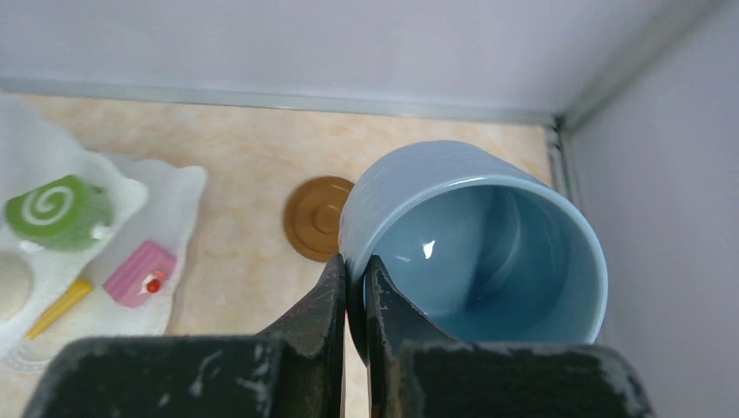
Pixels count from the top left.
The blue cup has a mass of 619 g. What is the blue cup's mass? The blue cup's mass is 619 g.
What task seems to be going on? The gripper seems to be moving a blue cup, perhaps to put it on the round brown coaster.
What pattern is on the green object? Spiral
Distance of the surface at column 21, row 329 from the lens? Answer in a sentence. It's 28.3cm away.
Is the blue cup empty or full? Empty
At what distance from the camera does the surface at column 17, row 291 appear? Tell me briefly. 28.7cm or so.
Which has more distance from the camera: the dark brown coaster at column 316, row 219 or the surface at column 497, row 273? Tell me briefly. the dark brown coaster at column 316, row 219
